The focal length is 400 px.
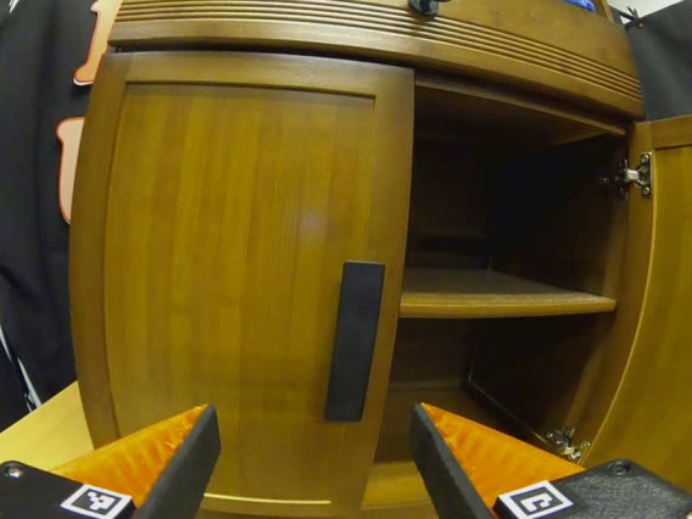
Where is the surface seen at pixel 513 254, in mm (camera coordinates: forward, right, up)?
(603, 277, 5)

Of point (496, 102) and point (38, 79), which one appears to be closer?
point (496, 102)

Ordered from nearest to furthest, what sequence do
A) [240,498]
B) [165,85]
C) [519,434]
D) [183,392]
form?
[165,85] < [183,392] < [240,498] < [519,434]

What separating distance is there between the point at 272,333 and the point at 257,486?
8.26 inches

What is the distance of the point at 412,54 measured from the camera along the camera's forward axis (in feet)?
0.93

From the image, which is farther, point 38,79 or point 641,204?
point 38,79

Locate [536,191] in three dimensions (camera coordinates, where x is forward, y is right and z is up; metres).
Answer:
(0.537, 0.293, 0.110)

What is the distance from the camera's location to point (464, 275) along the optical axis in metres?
0.57

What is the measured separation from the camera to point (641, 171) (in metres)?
0.32

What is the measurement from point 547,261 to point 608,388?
228 millimetres

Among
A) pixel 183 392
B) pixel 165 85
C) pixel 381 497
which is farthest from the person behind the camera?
pixel 381 497

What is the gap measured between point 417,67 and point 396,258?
19.0 centimetres

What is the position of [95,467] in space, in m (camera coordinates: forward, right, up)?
(0.083, -0.072, -0.074)

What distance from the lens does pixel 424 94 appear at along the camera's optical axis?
1.086ft

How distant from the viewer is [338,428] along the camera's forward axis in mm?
332

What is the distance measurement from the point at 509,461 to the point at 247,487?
0.35 meters

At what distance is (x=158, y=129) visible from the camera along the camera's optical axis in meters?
0.27

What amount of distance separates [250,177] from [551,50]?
0.33m

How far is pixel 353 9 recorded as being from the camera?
0.27 meters

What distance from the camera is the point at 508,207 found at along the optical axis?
2.034 ft

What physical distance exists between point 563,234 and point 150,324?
503mm

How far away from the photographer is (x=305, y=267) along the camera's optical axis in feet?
1.00
